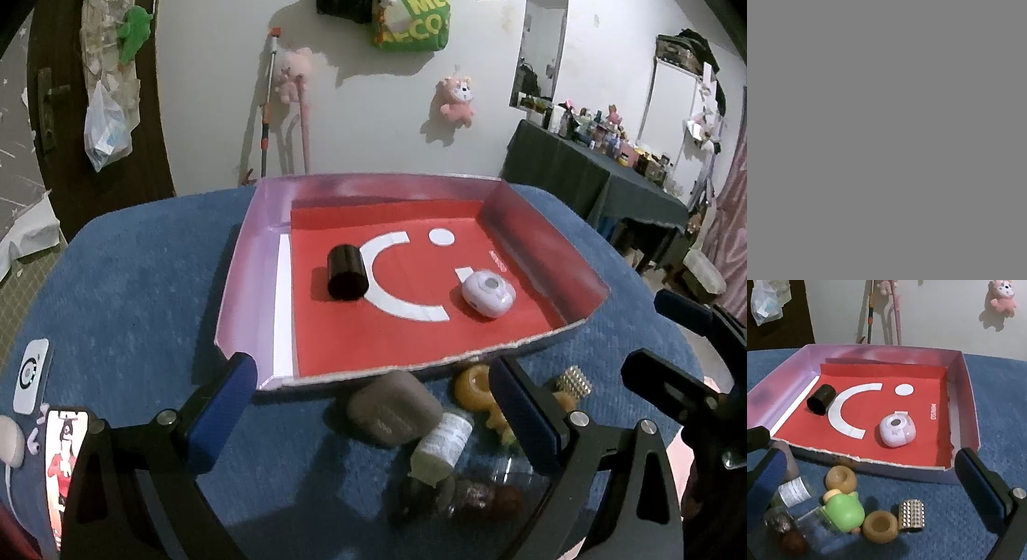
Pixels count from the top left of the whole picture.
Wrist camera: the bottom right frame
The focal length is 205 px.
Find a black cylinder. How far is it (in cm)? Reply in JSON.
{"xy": [821, 399], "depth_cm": 31.4}
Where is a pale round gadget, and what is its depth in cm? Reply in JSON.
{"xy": [897, 430], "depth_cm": 25.2}
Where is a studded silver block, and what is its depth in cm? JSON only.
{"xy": [912, 514], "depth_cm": 16.3}
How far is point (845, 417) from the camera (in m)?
0.32
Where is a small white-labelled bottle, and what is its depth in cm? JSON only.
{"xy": [796, 490], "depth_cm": 19.3}
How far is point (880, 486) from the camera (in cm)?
21.7
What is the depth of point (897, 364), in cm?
38.1
